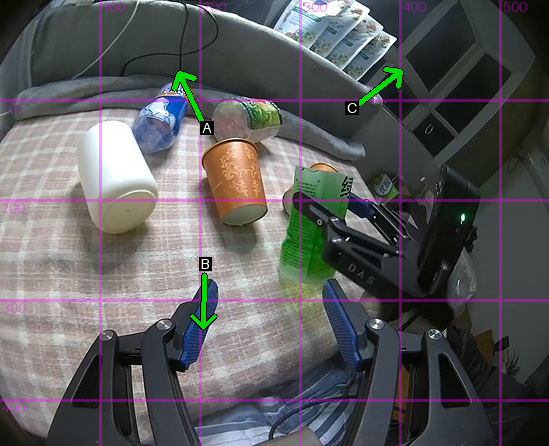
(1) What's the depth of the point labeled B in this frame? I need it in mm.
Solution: 90 mm
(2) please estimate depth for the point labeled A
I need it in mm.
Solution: 272 mm
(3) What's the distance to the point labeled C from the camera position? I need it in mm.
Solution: 997 mm
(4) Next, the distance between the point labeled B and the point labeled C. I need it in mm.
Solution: 1789 mm
